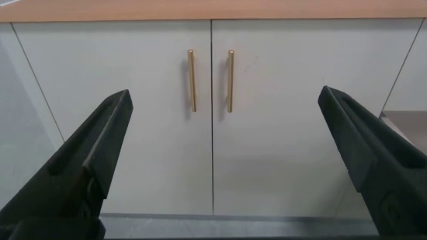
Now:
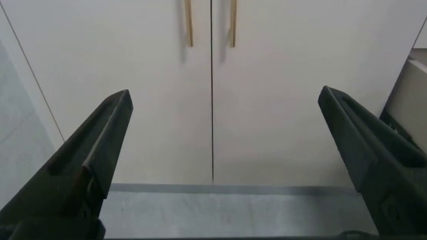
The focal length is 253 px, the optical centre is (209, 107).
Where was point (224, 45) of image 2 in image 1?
[223, 107]
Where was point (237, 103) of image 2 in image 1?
[234, 151]
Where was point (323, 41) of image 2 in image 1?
[307, 104]
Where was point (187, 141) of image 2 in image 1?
[190, 180]
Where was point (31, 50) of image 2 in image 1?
[56, 109]
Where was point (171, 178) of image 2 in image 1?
[175, 208]
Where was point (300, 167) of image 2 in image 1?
[290, 200]
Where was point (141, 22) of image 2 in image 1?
[152, 90]
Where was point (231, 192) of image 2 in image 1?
[229, 218]
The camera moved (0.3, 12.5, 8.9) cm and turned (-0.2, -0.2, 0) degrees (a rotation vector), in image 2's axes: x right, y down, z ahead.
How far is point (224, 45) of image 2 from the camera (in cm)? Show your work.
Same point in image 1: (223, 107)
Lens distortion: small
With the camera's turn undone = (223, 107) rotated by (0.2, 0.2, 0) degrees = (224, 106)
Parallax in y = 106 - 45 = 61 px
Pixels from centre = 106 - 107 = -1 px
Depth = (focal length * move down - pixels from centre * move ahead) / parallax = (253 * 12.5 - (-1) * 8.9) / 61 = (3162.5 - (-8.9)) / 61 = 3171.4 / 61 = 52.0 cm
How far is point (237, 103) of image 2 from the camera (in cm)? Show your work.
Same point in image 1: (234, 151)
Lens distortion: small
With the camera's turn undone = (234, 151) rotated by (0.2, 0.2, 0) degrees = (235, 150)
Parallax in y = 150 - 103 = 47 px
Pixels from centre = 150 - 107 = 43 px
Depth = (focal length * move down - pixels from centre * move ahead) / parallax = (253 * 12.5 - 43 * 8.9) / 47 = (3162.5 - 382.7) / 47 = 2779.8 / 47 = 59.1 cm
